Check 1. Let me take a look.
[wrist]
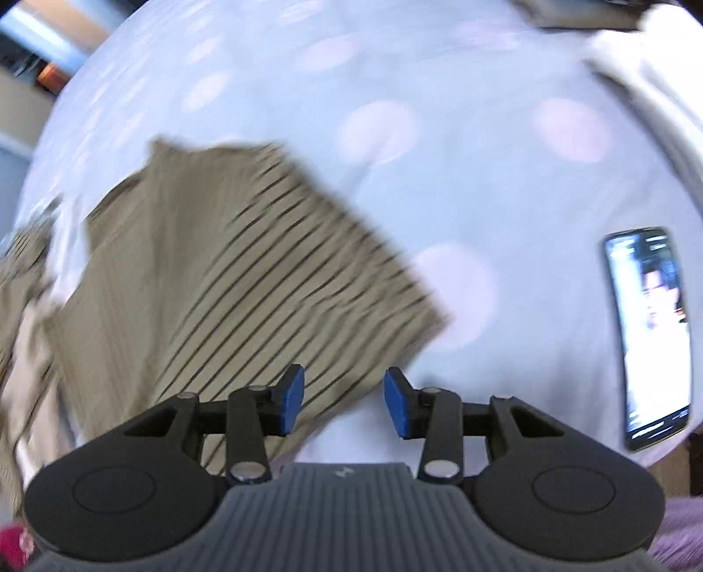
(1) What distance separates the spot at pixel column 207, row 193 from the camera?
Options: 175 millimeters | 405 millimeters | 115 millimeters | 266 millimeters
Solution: 266 millimeters
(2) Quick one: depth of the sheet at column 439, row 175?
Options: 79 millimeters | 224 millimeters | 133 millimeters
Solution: 224 millimeters
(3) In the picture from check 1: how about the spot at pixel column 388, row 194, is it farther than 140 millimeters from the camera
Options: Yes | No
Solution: Yes
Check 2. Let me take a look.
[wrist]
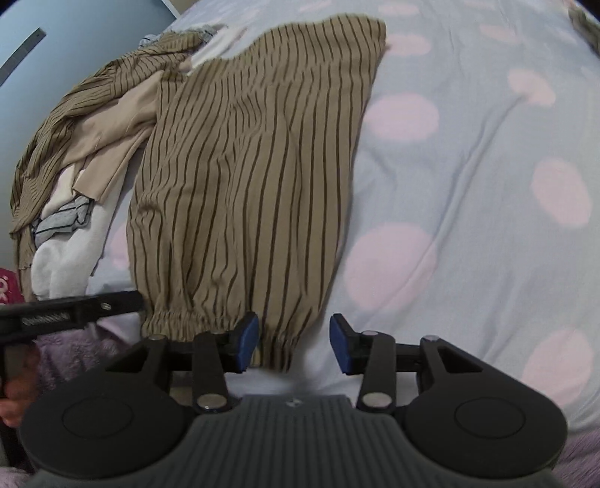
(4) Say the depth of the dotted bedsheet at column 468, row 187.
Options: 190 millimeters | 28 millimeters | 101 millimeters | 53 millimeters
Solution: 190 millimeters
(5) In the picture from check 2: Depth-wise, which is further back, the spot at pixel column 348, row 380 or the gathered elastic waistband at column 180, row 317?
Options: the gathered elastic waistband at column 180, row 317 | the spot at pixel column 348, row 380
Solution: the gathered elastic waistband at column 180, row 317
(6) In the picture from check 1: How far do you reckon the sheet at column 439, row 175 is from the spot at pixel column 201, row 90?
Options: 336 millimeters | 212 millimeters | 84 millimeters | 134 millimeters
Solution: 336 millimeters
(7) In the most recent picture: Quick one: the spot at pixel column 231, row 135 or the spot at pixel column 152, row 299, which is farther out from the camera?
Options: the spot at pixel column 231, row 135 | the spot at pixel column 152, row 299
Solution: the spot at pixel column 231, row 135
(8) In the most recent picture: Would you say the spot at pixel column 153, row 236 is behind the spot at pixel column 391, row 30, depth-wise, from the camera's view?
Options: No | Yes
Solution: No
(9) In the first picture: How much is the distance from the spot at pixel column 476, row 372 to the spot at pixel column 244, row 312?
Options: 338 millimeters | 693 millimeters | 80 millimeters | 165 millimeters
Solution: 165 millimeters
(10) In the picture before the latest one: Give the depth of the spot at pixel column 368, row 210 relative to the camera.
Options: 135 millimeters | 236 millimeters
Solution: 236 millimeters
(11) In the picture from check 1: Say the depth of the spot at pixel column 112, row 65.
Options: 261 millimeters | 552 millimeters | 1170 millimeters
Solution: 552 millimeters
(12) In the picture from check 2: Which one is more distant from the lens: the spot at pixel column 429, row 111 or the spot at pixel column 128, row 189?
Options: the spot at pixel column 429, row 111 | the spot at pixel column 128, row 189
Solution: the spot at pixel column 128, row 189
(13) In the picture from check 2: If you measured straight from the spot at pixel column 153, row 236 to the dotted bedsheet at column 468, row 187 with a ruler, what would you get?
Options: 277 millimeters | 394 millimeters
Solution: 277 millimeters
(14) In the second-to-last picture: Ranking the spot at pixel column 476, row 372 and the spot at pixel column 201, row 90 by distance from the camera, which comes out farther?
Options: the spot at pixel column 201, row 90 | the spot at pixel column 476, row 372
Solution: the spot at pixel column 201, row 90
